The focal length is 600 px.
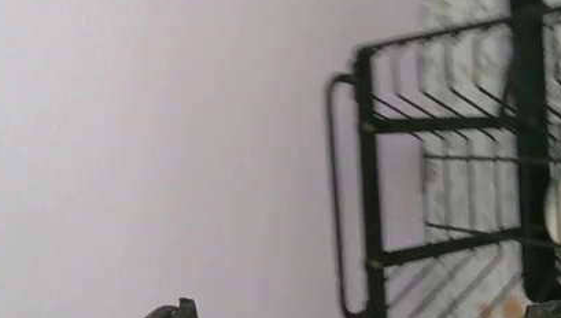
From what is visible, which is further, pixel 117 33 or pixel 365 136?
pixel 117 33

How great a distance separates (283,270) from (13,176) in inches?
10.66

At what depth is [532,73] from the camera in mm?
542

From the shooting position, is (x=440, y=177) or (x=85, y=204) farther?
(x=440, y=177)

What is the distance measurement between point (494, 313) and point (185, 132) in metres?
0.375

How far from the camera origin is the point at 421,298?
726 mm

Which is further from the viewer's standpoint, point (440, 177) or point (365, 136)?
point (440, 177)

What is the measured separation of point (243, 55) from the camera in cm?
57.5

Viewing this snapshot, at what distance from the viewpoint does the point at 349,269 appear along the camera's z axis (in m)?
0.668

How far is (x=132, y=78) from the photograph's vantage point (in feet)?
1.720

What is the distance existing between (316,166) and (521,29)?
0.249 m

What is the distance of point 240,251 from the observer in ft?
1.952

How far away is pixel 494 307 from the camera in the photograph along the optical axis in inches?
24.59

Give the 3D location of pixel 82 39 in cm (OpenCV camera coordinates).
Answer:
(-16.0, -9.9, 50.1)

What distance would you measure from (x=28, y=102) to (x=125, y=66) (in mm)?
81

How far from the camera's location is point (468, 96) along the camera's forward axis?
631 mm

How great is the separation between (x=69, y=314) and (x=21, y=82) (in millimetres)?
194

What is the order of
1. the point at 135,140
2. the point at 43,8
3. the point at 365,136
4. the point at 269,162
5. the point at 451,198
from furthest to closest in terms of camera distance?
the point at 451,198, the point at 269,162, the point at 135,140, the point at 43,8, the point at 365,136

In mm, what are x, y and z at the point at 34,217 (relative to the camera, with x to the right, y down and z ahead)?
(-193, 46, 500)

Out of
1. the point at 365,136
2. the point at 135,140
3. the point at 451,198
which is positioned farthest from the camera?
the point at 451,198

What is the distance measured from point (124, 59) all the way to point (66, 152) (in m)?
0.090

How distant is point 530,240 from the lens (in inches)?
21.56

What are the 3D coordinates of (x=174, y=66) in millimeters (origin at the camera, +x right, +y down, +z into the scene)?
(-93, -83, 541)
